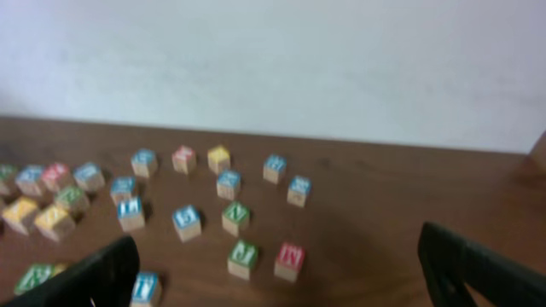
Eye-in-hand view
Operator: In the direction the gripper is pointing, how far off is the yellow cube seen at (218,153)?
Robot: 38.4 cm.
Operator: Let me know the depth of the B-sided cube seen at (243,255).
Robot: 35.4 cm.
Operator: In the camera on the hand, the B-sided cube seen at (243,255) is how much up or down from the gripper center line?
Robot: Down: 19.6 cm.
Operator: I need to center on the yellow cube seen at (218,153). Shift left or right?
Robot: Left.
Operator: distance left right from fingers to the B-sided cube seen at (243,255)?
Robot: Left: 3.5 cm.
